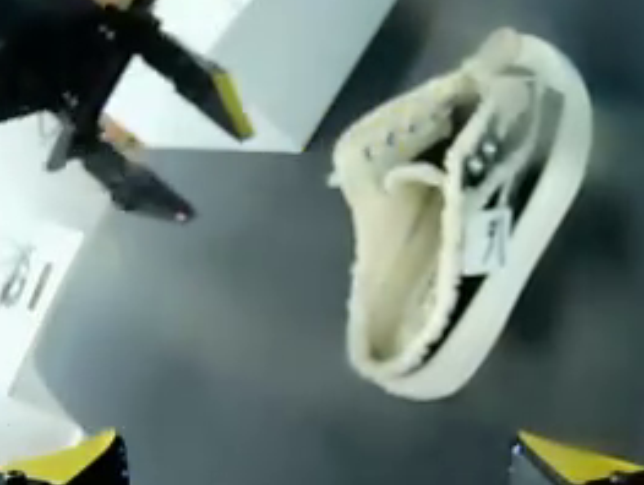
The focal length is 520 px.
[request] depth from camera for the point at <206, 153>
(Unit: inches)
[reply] 25.4 in.
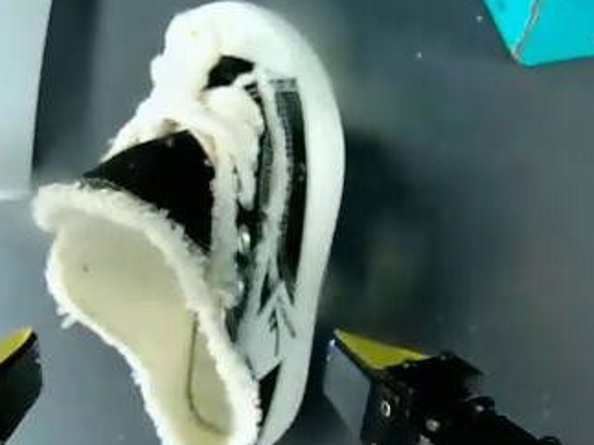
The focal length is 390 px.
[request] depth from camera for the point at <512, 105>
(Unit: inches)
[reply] 7.2 in.
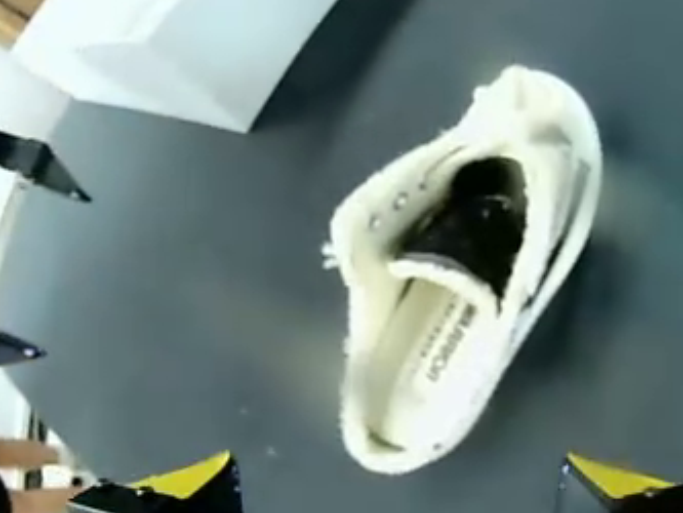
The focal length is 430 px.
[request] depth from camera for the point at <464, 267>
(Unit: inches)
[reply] 7.4 in.
